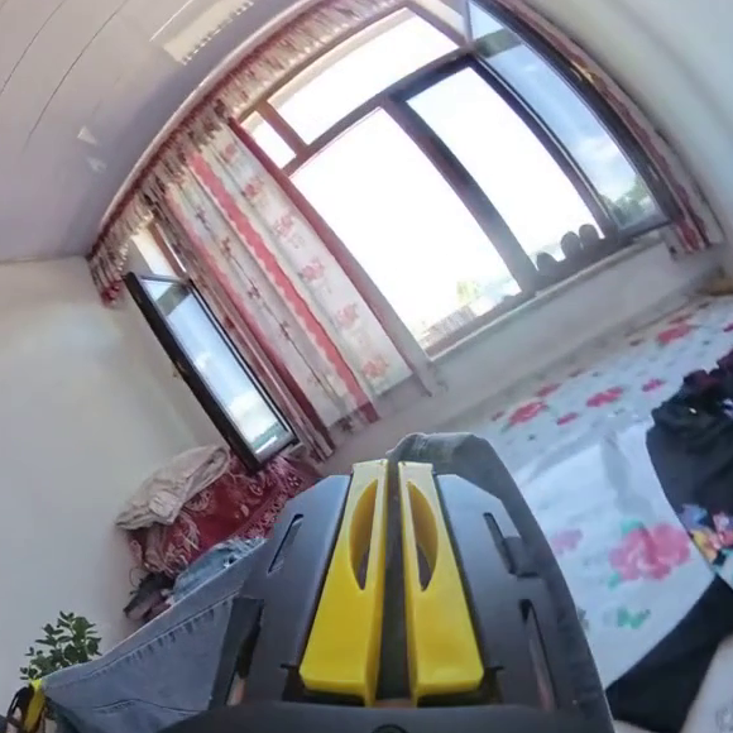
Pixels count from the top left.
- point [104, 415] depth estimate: 5.7 feet
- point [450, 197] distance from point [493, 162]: 1.2 feet
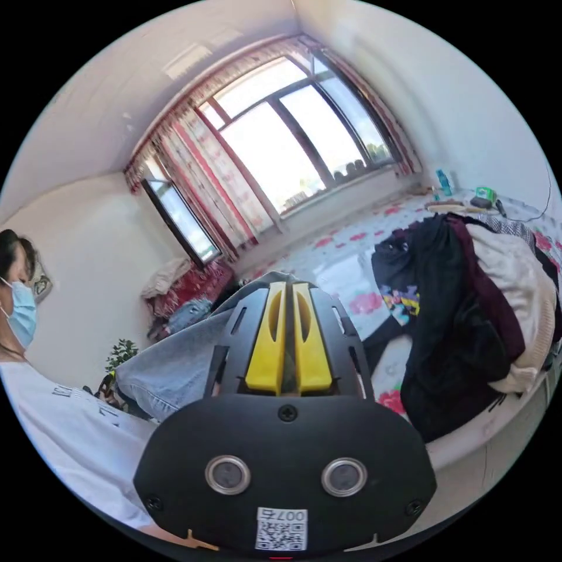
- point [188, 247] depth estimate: 5.7 feet
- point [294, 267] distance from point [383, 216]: 3.2 feet
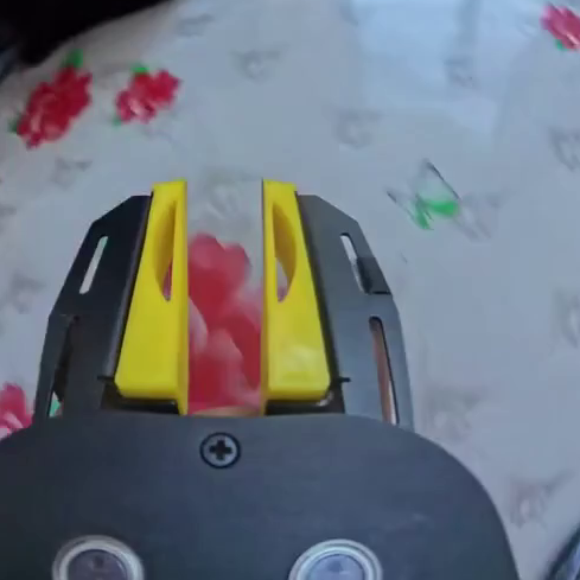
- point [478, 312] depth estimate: 0.7 feet
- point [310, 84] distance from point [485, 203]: 0.6 feet
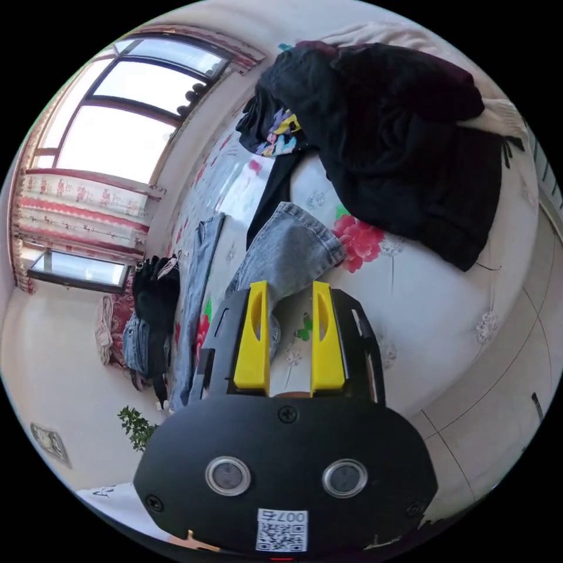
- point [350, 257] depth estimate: 0.6 feet
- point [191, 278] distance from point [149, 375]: 2.3 feet
